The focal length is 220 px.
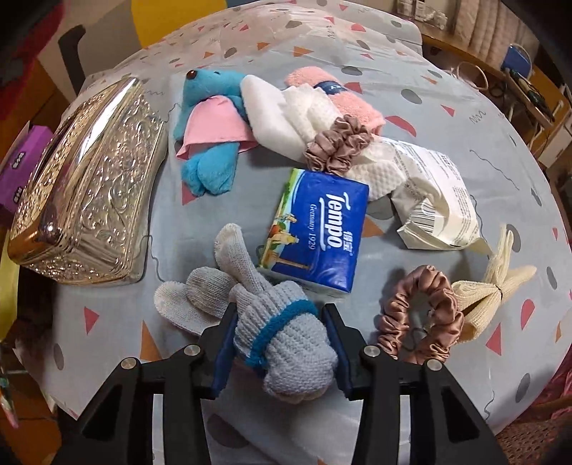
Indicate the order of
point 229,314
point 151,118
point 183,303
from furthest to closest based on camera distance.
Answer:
point 151,118 > point 183,303 > point 229,314

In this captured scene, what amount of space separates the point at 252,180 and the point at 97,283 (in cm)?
17.2

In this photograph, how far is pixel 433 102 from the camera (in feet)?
0.630

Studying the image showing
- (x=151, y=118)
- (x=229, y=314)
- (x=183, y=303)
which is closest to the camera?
(x=229, y=314)

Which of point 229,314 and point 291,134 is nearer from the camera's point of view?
point 229,314

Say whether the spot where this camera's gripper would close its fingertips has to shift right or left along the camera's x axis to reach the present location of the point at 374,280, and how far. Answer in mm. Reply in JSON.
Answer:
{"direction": "right", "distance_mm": 59}

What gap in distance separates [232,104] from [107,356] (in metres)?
0.250

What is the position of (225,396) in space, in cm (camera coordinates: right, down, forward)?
(-3.5, 9.2, 11.3)

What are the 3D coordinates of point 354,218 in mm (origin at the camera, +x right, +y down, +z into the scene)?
(45, -19, 128)

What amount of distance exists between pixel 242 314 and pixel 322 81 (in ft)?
0.694

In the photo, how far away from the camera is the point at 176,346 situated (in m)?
0.127

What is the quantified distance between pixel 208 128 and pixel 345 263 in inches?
5.97

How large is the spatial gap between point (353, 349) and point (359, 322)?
4.7cm

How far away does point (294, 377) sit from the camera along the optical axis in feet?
0.258

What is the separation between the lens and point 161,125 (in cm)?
17.8

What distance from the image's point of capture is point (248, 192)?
0.165m

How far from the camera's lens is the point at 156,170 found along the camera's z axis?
17.4cm

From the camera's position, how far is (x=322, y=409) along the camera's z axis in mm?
106

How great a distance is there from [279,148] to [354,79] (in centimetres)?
18.8

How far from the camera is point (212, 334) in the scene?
89 millimetres

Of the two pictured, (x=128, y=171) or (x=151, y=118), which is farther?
(x=151, y=118)

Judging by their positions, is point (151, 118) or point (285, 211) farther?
point (151, 118)

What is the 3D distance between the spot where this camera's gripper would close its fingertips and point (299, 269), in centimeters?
2.8

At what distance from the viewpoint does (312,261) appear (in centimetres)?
12.3

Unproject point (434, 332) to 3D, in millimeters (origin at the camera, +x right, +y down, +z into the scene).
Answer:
(82, 44, 90)

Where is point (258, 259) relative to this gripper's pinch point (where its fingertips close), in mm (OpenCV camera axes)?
(-16, -30, 16)

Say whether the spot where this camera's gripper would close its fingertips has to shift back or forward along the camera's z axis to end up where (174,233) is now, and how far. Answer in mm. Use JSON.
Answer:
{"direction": "forward", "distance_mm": 29}
